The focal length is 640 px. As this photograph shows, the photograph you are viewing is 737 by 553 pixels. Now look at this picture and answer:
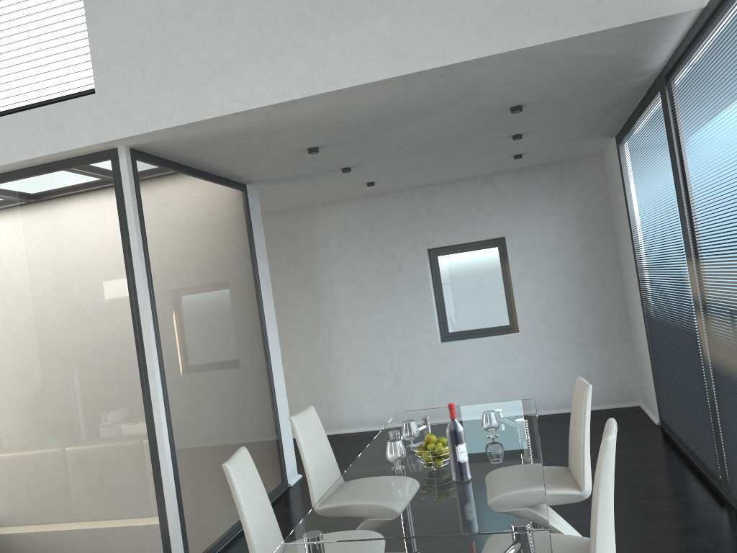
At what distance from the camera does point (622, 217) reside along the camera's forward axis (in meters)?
6.20

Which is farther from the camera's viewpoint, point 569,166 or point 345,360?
point 345,360

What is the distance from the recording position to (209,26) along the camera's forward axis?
3.65 metres

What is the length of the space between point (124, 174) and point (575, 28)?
2726 millimetres

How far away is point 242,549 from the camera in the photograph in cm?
430

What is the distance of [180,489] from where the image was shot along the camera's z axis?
3989 millimetres

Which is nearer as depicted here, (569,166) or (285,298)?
(569,166)

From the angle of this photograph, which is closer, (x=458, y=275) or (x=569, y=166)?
(x=569, y=166)

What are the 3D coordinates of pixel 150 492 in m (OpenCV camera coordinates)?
(-1.34, 1.33, 3.93)

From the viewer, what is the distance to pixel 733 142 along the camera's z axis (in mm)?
3013

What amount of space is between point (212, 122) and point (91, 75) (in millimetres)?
955

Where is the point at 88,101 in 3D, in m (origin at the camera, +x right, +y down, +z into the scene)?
(-1.69, -1.05, 3.84)

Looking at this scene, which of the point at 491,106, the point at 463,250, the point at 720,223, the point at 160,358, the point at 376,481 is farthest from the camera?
the point at 463,250

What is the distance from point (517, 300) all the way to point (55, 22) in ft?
16.7

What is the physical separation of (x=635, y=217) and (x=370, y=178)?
8.12ft

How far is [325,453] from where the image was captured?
12.1 feet

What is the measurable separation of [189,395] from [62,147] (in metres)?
1.75

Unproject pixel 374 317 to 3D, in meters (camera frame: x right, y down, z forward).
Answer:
(0.07, 0.47, 7.44)

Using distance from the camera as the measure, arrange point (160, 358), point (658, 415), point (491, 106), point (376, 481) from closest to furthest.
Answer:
point (376, 481), point (160, 358), point (491, 106), point (658, 415)

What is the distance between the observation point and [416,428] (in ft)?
11.2

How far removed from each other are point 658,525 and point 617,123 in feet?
10.6

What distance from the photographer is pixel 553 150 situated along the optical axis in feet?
20.4

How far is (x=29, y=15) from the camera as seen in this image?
4.07 meters
